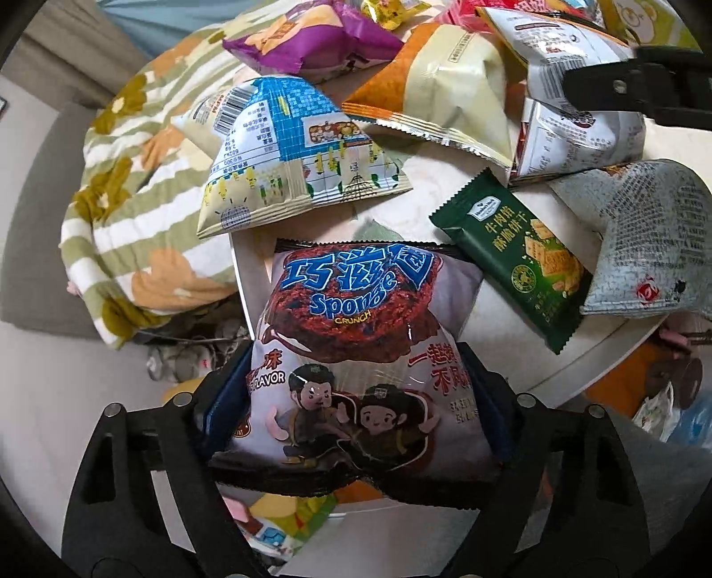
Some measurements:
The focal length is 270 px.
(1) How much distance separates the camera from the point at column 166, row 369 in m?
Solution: 0.773 m
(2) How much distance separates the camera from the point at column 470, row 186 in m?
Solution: 0.137 m
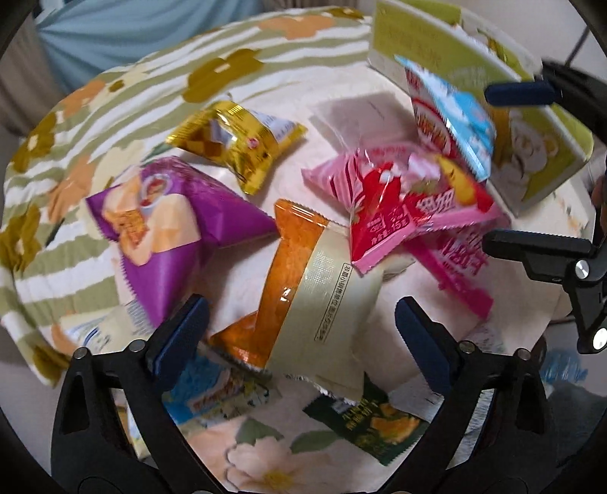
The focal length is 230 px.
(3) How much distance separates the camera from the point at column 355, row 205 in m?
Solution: 0.128 m
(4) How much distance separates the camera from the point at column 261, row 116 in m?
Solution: 0.180 m
